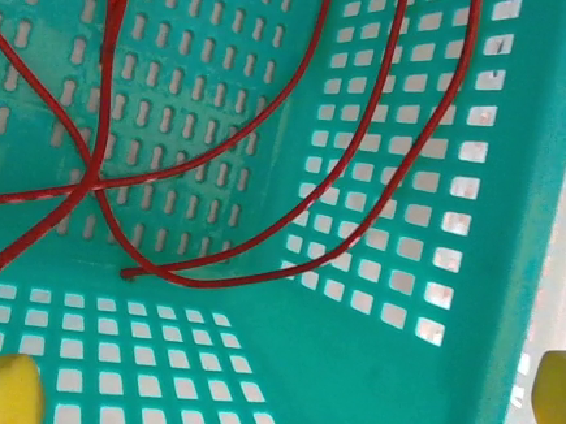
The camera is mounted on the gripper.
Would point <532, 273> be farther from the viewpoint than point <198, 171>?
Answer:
No.
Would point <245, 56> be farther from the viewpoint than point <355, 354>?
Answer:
Yes.
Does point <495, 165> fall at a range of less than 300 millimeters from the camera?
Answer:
Yes.
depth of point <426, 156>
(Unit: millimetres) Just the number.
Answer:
159
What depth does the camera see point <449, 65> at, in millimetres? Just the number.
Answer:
157
